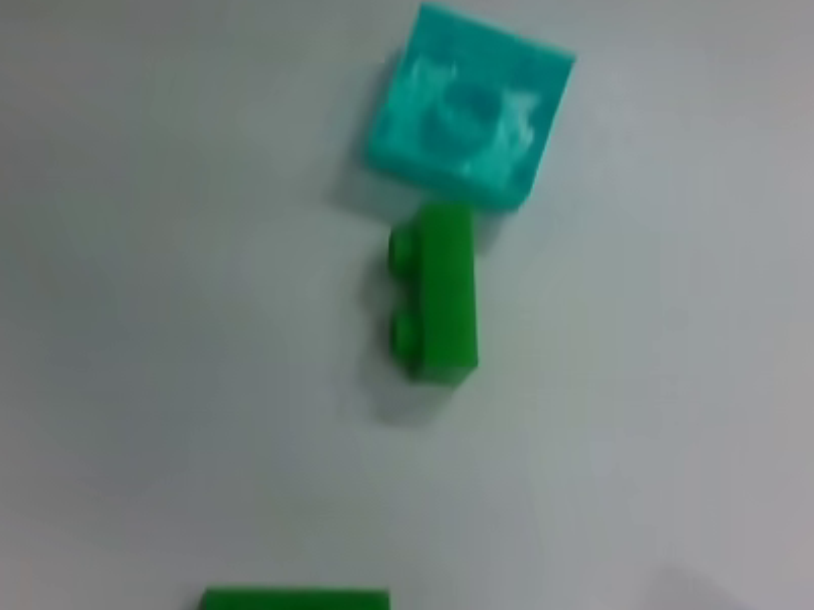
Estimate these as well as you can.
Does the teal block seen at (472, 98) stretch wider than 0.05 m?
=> No.
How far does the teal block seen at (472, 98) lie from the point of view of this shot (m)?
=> 0.234 m.
